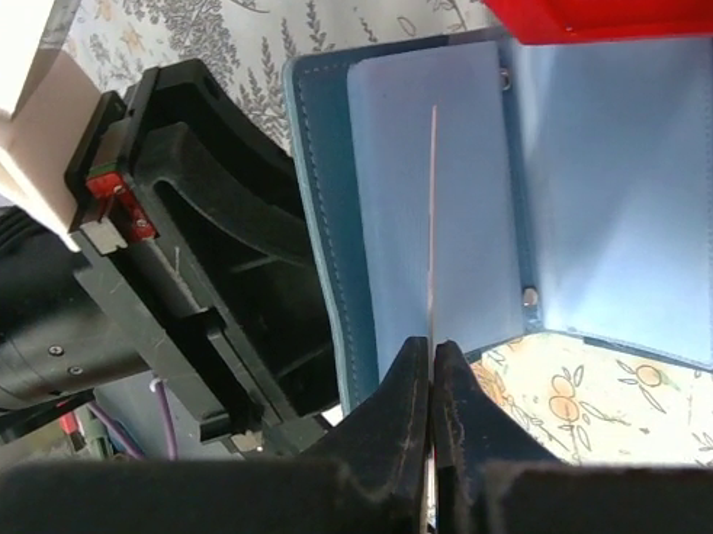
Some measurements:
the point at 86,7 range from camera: 15.4in
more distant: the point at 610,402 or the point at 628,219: the point at 610,402
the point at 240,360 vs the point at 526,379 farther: the point at 526,379
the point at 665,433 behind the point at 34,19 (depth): 2.6in
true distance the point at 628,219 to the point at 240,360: 4.5in
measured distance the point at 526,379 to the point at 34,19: 7.5in
